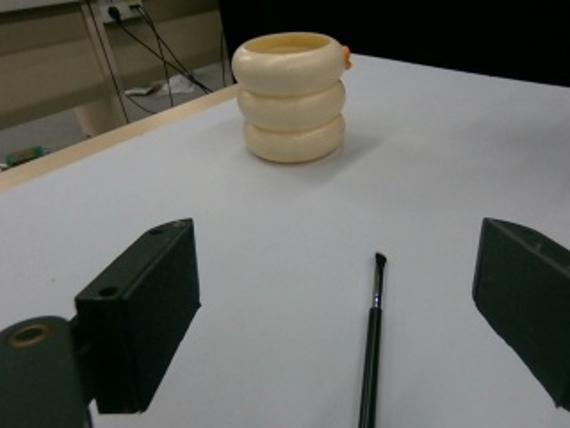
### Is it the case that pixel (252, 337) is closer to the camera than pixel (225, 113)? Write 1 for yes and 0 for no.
1

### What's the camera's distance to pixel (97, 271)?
~27.3 cm

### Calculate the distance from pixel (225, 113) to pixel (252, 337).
~33.9 cm

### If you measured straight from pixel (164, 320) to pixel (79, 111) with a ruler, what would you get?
~233.5 cm

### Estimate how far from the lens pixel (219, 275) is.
~26.1 cm

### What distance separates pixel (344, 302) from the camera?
~23.3 cm

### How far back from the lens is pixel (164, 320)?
~7.9 cm

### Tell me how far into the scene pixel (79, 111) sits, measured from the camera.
~208.5 cm

